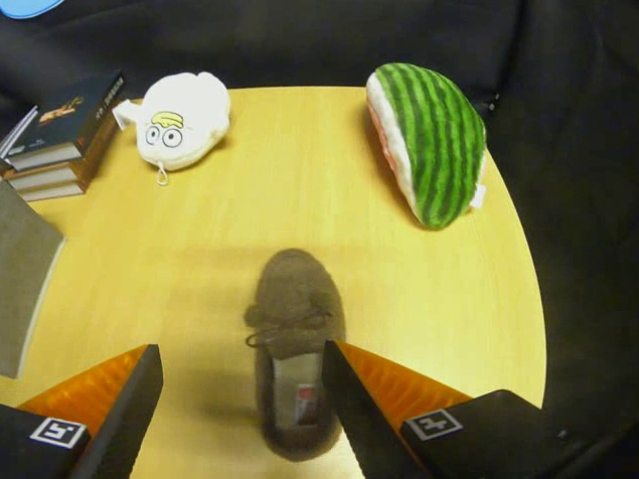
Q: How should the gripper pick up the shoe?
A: Grasp it gently across its sides.
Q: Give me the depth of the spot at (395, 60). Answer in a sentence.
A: The camera's distance to the spot at (395, 60) comes out to 692 millimeters.
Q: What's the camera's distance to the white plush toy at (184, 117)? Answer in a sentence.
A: The distance from the camera to the white plush toy at (184, 117) is 425 millimeters.
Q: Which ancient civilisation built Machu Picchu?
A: The Inca civilisation.
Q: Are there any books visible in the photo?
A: Yes, there are books visible in the photo.
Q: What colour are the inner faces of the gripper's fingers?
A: The inner faces of the gripper's fingers are orange.
